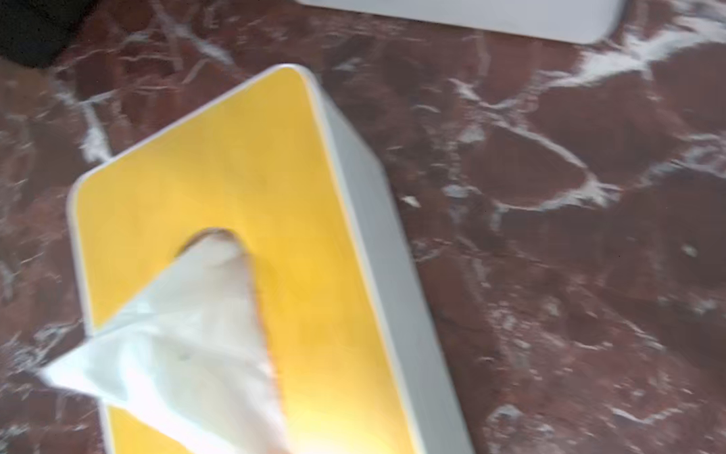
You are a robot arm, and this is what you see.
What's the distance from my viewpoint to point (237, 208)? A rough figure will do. Estimated at 19 centimetres.
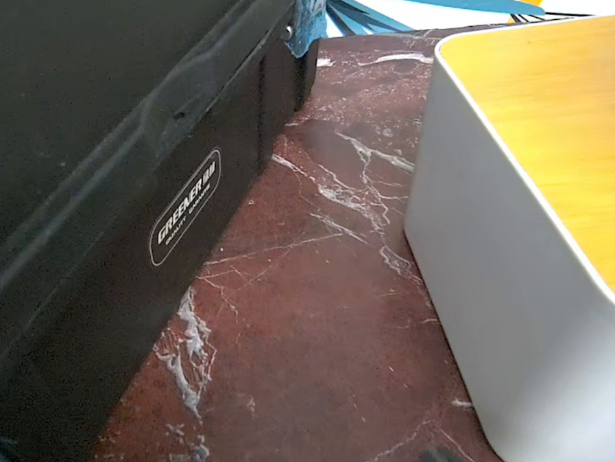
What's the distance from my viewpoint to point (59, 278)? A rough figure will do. Estimated at 11 centimetres.
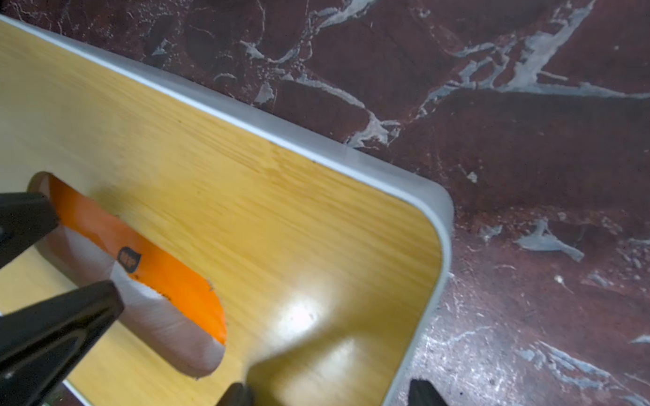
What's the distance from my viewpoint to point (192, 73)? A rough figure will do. Estimated at 22 centimetres.
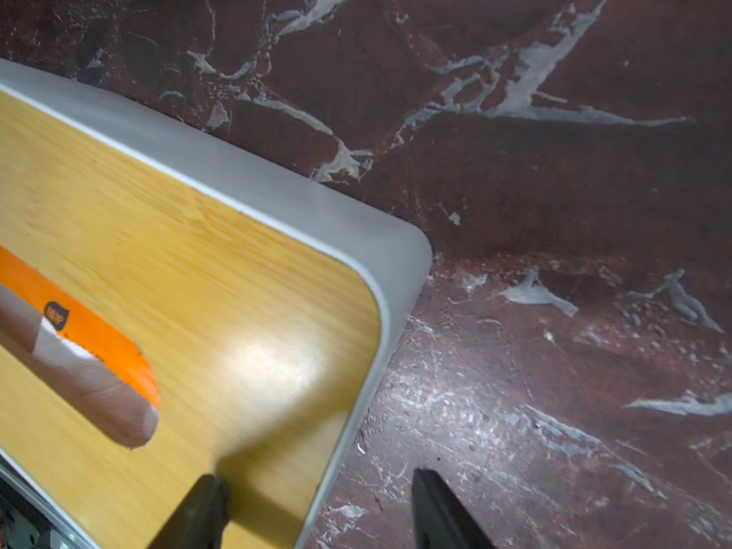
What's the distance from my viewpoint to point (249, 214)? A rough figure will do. Estimated at 7 centimetres.
